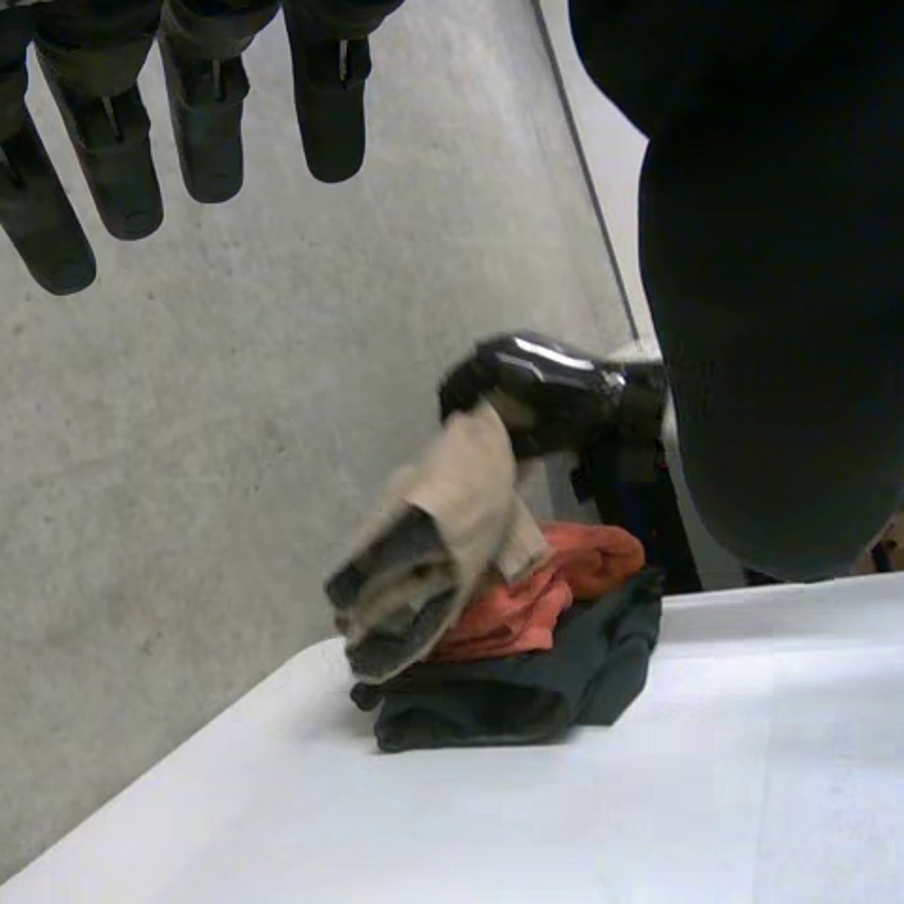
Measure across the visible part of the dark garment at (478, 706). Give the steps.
Physical span ≈ 23.6 cm
Edges: (379, 746), (656, 636)
Span in the image = √((656 − 379)² + (746 − 636)²) = 298 px
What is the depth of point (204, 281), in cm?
93.1
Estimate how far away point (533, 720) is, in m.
0.517
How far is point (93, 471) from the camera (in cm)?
74.1
